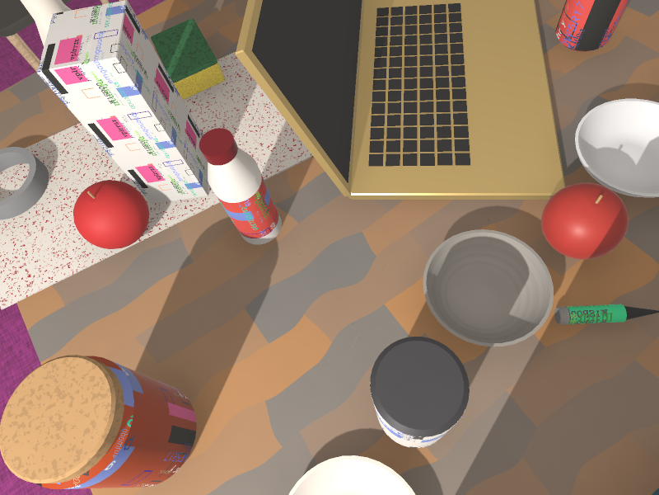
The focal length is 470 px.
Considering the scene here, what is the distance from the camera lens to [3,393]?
142.8cm

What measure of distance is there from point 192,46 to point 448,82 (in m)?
0.336

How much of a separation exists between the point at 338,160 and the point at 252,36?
163 millimetres

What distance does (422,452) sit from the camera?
15.86 inches

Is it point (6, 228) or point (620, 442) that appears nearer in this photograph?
point (620, 442)

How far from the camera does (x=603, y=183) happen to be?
46.3cm

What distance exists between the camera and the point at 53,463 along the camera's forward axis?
29.9cm

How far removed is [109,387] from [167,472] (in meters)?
0.130

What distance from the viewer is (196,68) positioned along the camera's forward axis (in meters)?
0.598

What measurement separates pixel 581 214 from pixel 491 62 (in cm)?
25.4

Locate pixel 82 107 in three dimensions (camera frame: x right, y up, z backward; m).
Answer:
(-0.219, 0.124, -0.413)

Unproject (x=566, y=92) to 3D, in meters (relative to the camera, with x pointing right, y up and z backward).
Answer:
(0.281, 0.183, -0.554)

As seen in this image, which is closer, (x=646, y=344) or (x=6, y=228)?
(x=646, y=344)

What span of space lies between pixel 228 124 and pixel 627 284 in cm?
48.0

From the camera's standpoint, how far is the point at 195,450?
428mm

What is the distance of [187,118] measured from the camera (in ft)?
1.696

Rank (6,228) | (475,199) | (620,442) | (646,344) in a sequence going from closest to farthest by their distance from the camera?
(620,442), (646,344), (475,199), (6,228)

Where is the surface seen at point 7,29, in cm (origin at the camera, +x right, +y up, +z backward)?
(-102.9, 69.5, -148.9)

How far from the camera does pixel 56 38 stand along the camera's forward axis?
1.286 feet

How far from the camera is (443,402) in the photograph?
0.304m

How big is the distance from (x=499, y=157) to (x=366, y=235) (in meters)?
0.169

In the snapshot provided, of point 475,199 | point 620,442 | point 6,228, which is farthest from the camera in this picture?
point 6,228

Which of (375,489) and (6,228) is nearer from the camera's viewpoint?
(375,489)
